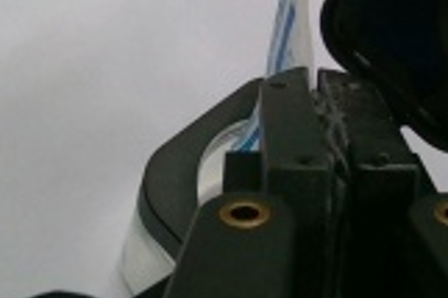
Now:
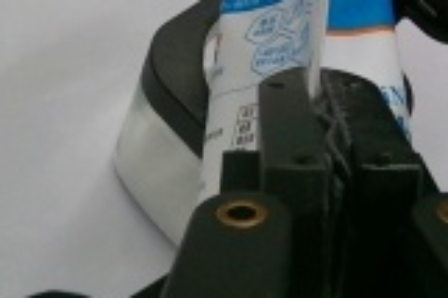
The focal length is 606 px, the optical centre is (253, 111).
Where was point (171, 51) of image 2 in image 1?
[163, 178]
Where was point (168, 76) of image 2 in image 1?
[161, 205]
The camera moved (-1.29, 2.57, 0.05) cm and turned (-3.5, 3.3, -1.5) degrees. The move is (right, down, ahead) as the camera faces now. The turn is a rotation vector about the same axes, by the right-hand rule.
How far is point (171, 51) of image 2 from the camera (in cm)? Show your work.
Same point in image 1: (163, 178)
Lens distortion: small
Corrected for the turn = (163, 178) rotated by (3.5, -3.3, 1.5) degrees = (126, 138)
Disparity in y = 138 - 51 = 87 px
Pixels from centre = 138 - 111 = 27 px
Depth = (focal length * move down - pixels from centre * move ahead) / disparity = (606 * 2.57 - 27 * 0.05) / 87 = (1557.42 - 1.35) / 87 = 1556.07 / 87 = 17.9 cm
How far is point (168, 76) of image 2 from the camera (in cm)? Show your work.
Same point in image 1: (161, 205)
Lens distortion: small
Corrected for the turn = (161, 205) rotated by (3.5, -3.3, 1.5) degrees = (124, 165)
Disparity in y = 165 - 76 = 89 px
Pixels from centre = 165 - 111 = 54 px
Depth = (focal length * move down - pixels from centre * move ahead) / disparity = (606 * 2.57 - 54 * 0.05) / 89 = (1557.42 - 2.7) / 89 = 1554.72 / 89 = 17.5 cm
